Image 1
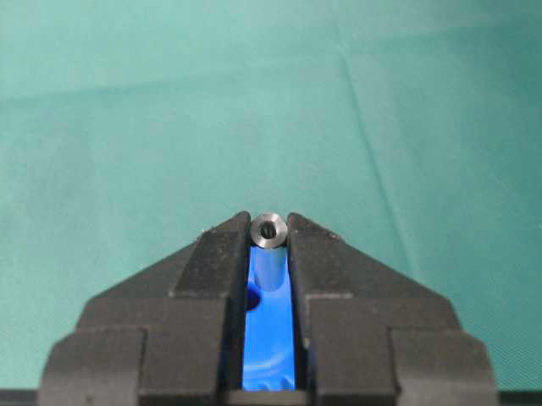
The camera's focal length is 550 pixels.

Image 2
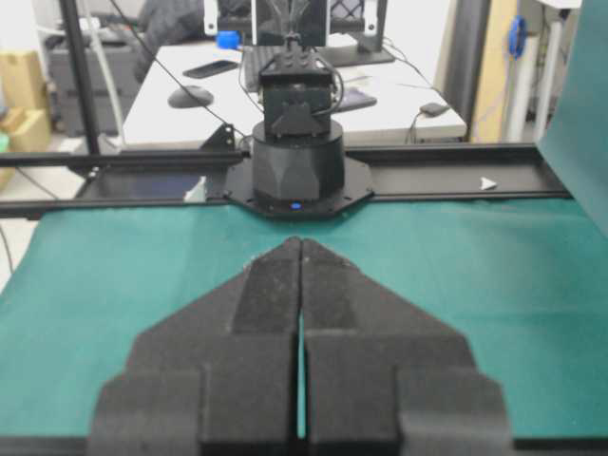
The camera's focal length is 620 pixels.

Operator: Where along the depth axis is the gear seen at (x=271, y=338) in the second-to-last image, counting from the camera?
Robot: about 22.0 centimeters
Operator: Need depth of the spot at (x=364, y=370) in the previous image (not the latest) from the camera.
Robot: about 7.9 centimeters
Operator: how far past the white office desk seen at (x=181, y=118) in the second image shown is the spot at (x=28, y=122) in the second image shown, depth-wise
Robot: about 212.4 centimeters
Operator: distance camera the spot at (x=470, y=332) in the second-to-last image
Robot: about 26.3 centimeters
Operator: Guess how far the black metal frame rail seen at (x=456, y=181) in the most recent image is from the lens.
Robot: about 89.5 centimeters
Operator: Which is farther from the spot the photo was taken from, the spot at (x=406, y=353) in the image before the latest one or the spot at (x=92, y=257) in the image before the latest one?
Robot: the spot at (x=92, y=257) in the image before the latest one
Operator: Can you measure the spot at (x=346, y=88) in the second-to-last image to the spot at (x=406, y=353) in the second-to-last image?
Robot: about 27.2 centimeters
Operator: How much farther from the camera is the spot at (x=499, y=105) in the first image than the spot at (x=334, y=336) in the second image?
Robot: 22.8 centimeters
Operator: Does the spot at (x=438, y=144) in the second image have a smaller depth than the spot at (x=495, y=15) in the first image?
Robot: no
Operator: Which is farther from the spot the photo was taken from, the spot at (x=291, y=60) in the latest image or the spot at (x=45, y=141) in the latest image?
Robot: the spot at (x=45, y=141) in the latest image
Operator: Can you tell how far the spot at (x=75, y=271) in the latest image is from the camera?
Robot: about 68.6 centimeters
